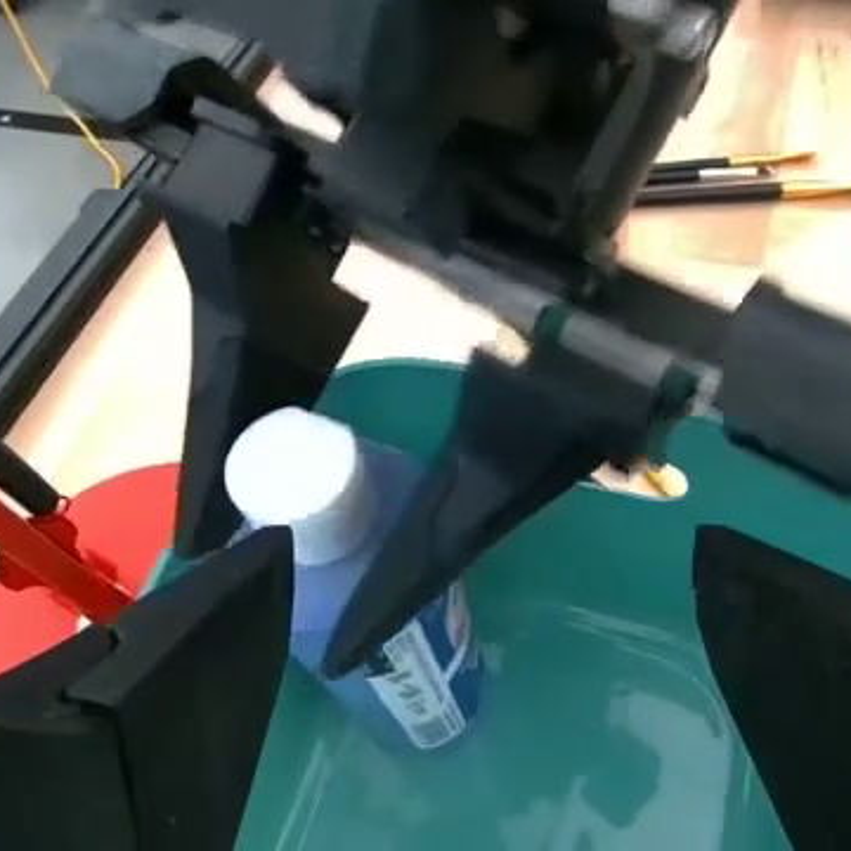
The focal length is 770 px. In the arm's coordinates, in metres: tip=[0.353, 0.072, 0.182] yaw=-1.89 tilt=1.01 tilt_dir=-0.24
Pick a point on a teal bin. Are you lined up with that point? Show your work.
Teal bin: at (613, 686)
Spot straight below the gripper: (534, 824)
Gap right in the picture: about 0.033 m
Gap up in the picture: about 0.045 m
Picture right, in the arm's axes = (cos(yaw), sin(yaw)) = (cos(-1.89), sin(-1.89)) = (-0.314, -0.949)
Picture up, in the arm's axes = (-sin(yaw), cos(yaw)) = (0.949, -0.314)
Move = gap right * picture right + gap up * picture up = 0.033 * (-0.314, -0.949) + 0.045 * (0.949, -0.314) = (0.032, -0.045) m
Target = tip + move = (0.353, 0.072) + (0.032, -0.045) = (0.385, 0.027) m
Distance to move = sqrt(0.032^2 + (-0.045)^2) = 0.055 m
Lined up (within 0.02 m)? 0.055 >= 0.02, so no
